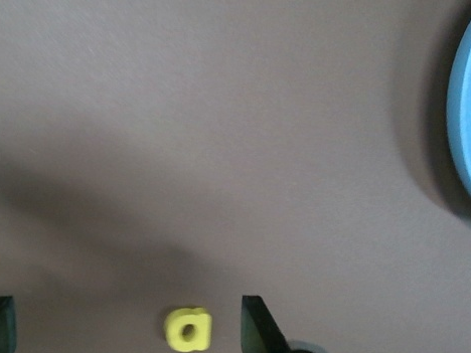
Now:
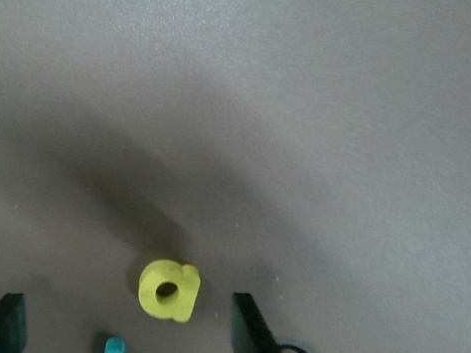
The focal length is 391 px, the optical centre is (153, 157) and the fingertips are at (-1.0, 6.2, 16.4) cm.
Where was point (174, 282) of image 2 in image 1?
[191, 323]
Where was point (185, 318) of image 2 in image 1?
[206, 346]
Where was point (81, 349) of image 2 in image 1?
out of view
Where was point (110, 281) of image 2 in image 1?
[144, 335]
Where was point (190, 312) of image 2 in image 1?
[209, 341]
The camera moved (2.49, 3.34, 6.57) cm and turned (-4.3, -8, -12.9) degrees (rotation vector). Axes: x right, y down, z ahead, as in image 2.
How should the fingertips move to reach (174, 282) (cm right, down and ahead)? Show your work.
In image 1: (191, 323)
Lens distortion: small
Without the rotation = (191, 323) rotated by (4.3, 8, 12.9) degrees = (210, 302)
Shift in x = 210 - 174 = 36 px
Pixels from centre = 210 - 153 = 57 px
Depth = (focal length × move right - pixels from centre × move ahead) / shift = (391 × 2.49 - 57 × 6.57) / 36 = (973.59 - 374.49) / 36 = 599.1 / 36 = 16.6 cm
Right of the camera = (x - centre x) × depth / focal length = (174 - 153) × 16.6 / 391 = 0.9 cm
Down from the camera = (y - centre y) × depth / focal length = (282 - 157) × 16.6 / 391 = 5.3 cm
From the fingertips = (right, down, depth) - fingertips = (0.9, 5.3, 16.6) - (-1.0, 6.2, 16.4) = (1.9, -0.9, 0.2) cm
Is that point where the fingertips would close? yes
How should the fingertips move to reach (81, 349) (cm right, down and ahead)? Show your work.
In image 1: out of view, so can't triangulate
Estimated depth ≈ 18.2 cm
Right of the camera = (x - centre x) × depth / focal length = (81 - 153) × 18.2 / 391 = -3.4 cm
Down from the camera = (y - centre y) × depth / focal length = (349 - 157) × 18.2 / 391 = 8.9 cm
From the fingertips = (right, down, depth) - fingertips = (-3.4, 8.9, 18.2) - (-1.0, 6.2, 16.4) = (-2.4, 2.7, 1.8) cm
Is that point where the fingertips would close? no
